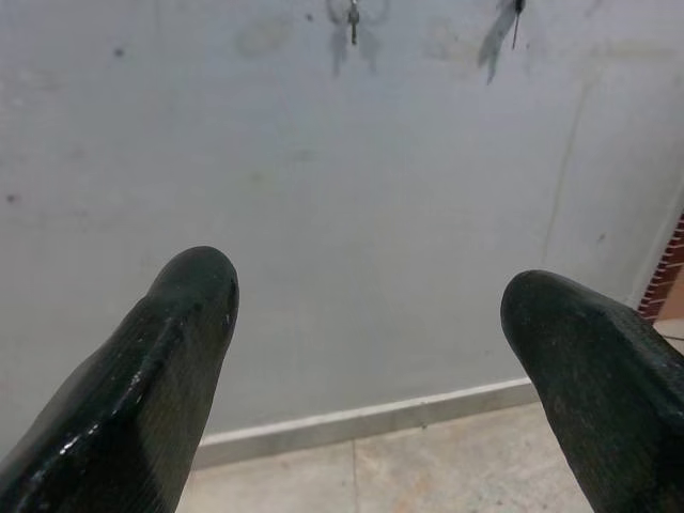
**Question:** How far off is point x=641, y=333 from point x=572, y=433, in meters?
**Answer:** Approx. 0.02 m

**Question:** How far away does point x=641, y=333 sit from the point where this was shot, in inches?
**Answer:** Approx. 3 in

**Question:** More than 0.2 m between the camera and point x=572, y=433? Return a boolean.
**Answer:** False

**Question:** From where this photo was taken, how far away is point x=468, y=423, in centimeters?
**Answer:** Approx. 102 cm

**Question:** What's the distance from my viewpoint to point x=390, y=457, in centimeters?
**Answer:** Approx. 95 cm

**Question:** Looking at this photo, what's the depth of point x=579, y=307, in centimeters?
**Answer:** Approx. 8 cm

